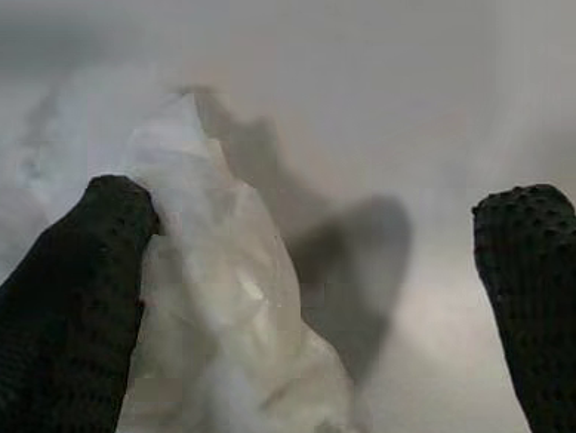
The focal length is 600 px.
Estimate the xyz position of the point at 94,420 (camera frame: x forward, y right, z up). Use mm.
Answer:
(71, -22, -23)

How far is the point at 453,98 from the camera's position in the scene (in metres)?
0.12

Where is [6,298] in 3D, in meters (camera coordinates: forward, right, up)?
(0.065, -0.030, -0.009)

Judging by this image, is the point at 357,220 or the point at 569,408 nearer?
the point at 569,408

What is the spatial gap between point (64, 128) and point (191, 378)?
0.05 meters

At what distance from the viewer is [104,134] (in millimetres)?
107

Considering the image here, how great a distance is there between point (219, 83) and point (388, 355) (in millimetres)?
61

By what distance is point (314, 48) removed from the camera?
115 millimetres

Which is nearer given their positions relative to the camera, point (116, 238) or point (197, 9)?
point (116, 238)

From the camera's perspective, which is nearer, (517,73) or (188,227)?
(188,227)

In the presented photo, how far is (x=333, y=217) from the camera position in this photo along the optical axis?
117 millimetres

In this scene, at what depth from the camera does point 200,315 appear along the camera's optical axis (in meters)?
0.09

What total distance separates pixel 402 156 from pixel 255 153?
0.03m

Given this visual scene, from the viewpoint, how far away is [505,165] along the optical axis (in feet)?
0.40

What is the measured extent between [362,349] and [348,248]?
1.9 centimetres

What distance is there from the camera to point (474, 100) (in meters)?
0.12

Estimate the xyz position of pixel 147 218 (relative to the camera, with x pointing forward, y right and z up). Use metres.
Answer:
(0.086, -0.020, 0.000)

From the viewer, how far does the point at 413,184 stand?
0.392 feet

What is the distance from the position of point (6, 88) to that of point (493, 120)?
0.09 m

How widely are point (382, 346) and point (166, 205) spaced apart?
52 mm

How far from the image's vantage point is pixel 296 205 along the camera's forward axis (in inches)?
4.55
